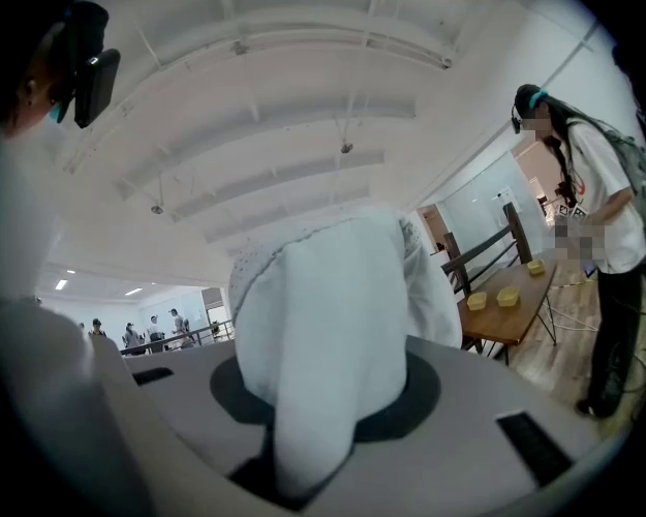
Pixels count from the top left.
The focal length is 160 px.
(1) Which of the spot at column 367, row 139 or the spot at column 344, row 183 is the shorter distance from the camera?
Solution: The spot at column 367, row 139
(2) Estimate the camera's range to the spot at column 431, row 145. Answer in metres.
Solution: 2.19 m
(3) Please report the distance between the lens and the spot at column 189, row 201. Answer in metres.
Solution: 2.82 m
